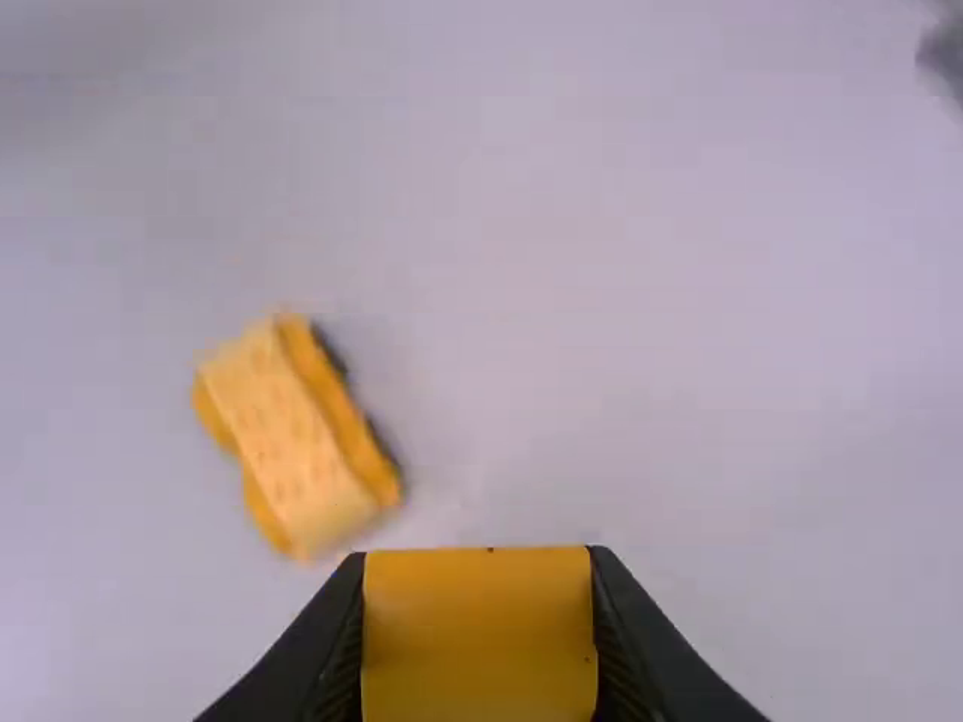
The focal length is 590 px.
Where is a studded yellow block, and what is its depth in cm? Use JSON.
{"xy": [273, 399], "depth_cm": 22.6}
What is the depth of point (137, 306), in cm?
28.0
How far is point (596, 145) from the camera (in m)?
0.295
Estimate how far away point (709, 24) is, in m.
0.311
